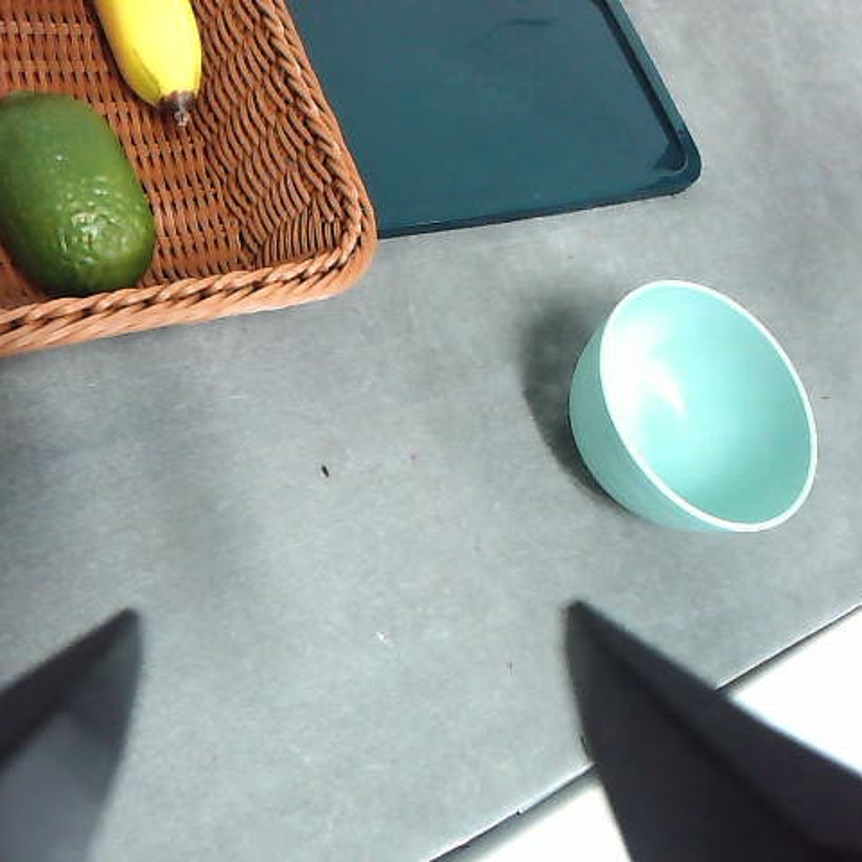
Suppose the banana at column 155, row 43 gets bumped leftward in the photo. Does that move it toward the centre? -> no
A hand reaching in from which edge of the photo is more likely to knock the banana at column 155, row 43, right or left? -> left
